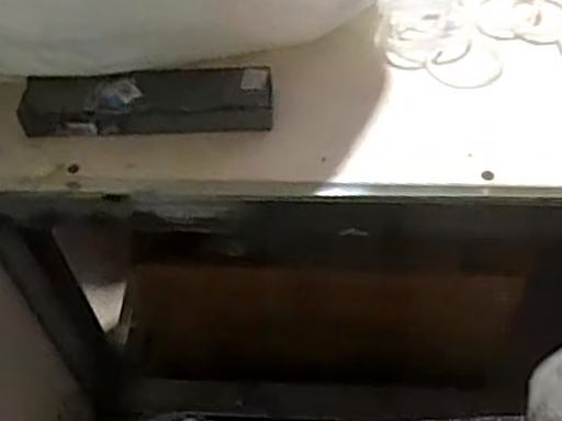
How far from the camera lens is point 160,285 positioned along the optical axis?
925mm

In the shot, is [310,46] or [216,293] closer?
[310,46]

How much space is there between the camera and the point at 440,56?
719 millimetres

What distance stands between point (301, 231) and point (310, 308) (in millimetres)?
293

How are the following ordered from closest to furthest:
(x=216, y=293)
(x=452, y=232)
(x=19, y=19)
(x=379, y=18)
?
(x=19, y=19), (x=452, y=232), (x=379, y=18), (x=216, y=293)

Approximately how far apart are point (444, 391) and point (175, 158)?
56.6cm

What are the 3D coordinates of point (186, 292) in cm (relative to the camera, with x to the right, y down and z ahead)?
(-11.3, 9.7, 93.3)

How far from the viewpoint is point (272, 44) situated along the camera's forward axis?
0.679 meters

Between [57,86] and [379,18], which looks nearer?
[57,86]

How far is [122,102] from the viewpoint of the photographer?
638mm

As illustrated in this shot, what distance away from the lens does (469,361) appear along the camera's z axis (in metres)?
0.990

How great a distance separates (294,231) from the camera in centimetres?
67.8

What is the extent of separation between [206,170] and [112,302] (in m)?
0.730

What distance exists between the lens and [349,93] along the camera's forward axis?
683 millimetres

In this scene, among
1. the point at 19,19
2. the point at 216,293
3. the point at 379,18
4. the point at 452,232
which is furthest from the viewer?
the point at 216,293

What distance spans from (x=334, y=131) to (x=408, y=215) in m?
0.099

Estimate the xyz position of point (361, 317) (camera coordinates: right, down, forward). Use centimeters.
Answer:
(9.8, 13.0, 95.7)

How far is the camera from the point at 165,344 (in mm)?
994

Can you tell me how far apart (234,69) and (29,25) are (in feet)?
0.540

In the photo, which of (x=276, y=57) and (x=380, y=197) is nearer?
(x=380, y=197)

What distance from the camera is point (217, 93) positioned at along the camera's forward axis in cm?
63.3

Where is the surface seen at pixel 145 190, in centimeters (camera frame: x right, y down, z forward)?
(-10.8, -1.6, 62.6)

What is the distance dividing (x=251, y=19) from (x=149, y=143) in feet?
0.426
